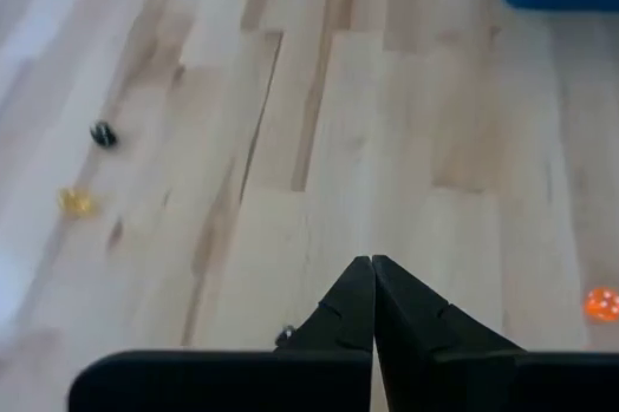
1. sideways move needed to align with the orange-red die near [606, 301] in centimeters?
Something like 14.8 cm to the right.
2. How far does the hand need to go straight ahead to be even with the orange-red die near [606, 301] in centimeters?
Still 9.4 cm.
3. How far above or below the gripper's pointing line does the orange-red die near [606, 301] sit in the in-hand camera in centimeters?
7.5 cm down in the wrist view.
